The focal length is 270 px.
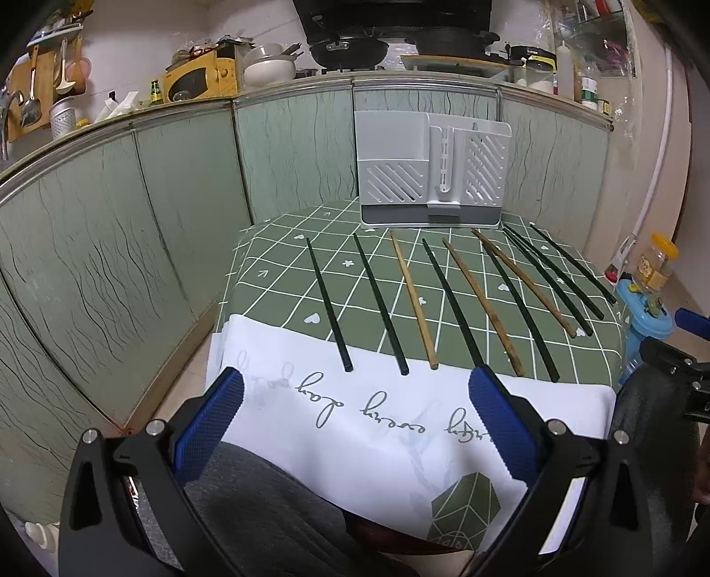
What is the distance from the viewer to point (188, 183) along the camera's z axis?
67.4cm

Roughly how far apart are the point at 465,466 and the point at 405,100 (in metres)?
0.874

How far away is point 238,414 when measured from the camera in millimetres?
193

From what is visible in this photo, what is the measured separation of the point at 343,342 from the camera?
24.3cm

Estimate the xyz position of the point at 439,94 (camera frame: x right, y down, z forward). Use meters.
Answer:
(0.252, -0.598, 0.621)

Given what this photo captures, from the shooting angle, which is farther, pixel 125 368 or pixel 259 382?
pixel 125 368

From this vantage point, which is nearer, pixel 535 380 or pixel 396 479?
pixel 396 479

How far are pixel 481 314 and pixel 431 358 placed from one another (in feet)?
0.277

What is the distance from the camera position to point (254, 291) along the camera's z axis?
0.308 meters

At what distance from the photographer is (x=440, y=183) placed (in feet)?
1.238

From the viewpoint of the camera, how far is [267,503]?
0.124m

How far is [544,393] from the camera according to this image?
180 millimetres

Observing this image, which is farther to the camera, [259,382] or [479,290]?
[479,290]

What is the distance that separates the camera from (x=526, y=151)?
63.8 cm

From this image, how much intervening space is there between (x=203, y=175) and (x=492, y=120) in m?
0.931

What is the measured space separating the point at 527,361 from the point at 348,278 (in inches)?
8.45

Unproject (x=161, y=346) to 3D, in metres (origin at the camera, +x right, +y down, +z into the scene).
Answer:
(-0.574, 0.151, 0.649)

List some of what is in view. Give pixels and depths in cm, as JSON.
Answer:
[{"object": "white slotted utensil holder", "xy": [433, 169], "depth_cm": 36.3}, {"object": "green checked tablecloth", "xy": [382, 275], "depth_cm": 31.9}]
